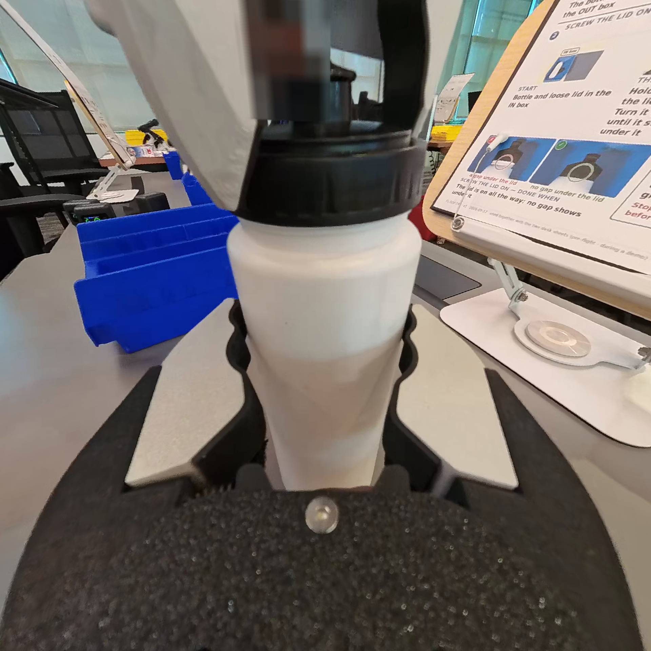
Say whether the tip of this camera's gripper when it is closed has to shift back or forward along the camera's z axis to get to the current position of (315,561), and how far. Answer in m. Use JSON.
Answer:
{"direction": "back", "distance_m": 0.099}

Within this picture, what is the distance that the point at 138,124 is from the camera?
3.84 m

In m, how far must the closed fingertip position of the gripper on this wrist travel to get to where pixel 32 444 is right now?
0.28

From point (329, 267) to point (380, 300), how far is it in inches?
0.86

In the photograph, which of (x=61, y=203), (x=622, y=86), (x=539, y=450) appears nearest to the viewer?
(x=539, y=450)

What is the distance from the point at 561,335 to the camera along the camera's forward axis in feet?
1.05

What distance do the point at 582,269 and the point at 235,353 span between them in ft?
0.77

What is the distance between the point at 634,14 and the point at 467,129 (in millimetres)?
120

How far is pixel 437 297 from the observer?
16.25 inches

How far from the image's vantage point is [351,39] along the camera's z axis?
10.0cm

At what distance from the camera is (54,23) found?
10.139 ft

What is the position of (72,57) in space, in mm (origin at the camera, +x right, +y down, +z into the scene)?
(-3029, -3204, 3269)

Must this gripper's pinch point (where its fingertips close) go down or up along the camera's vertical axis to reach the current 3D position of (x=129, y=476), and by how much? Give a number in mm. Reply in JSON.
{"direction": "down", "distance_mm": 42}

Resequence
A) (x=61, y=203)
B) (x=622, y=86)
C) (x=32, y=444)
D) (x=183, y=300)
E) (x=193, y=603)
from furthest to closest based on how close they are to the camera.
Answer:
(x=61, y=203) > (x=183, y=300) > (x=32, y=444) > (x=622, y=86) > (x=193, y=603)

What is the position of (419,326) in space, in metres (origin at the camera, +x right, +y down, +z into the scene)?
(0.037, 0.000, 0.106)

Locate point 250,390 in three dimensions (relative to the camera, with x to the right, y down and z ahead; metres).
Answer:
(-0.021, 0.019, 0.078)

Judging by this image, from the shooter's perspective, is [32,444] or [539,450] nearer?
[539,450]

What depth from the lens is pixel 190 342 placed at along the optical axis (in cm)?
9.5

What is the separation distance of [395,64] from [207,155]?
73 mm

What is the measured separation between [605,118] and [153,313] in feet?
1.44

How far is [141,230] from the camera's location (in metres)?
0.43

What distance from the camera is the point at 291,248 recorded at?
7.8 cm

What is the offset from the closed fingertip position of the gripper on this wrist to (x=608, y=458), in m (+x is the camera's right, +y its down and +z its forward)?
(0.224, 0.116, 0.073)

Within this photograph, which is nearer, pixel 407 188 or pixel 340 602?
pixel 340 602

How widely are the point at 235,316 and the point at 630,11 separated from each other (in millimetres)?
366

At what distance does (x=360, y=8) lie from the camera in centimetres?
9.0

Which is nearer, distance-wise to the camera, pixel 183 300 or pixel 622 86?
pixel 622 86
